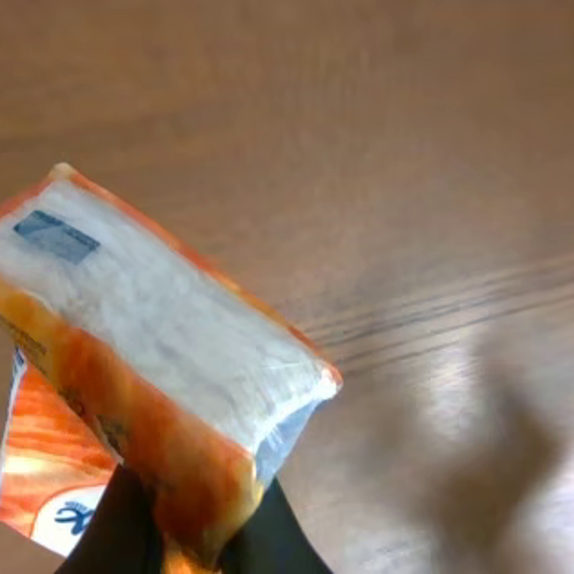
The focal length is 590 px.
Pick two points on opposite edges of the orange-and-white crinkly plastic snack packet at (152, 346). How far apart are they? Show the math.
Real size ≈ 2.9 cm
Endpoints: (74, 410), (232, 282)
Size in the image = √((232 - 74)² + (410 - 282)²) = 203 px
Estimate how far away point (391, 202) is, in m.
0.33
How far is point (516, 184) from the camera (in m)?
0.35
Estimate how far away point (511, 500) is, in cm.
35.8
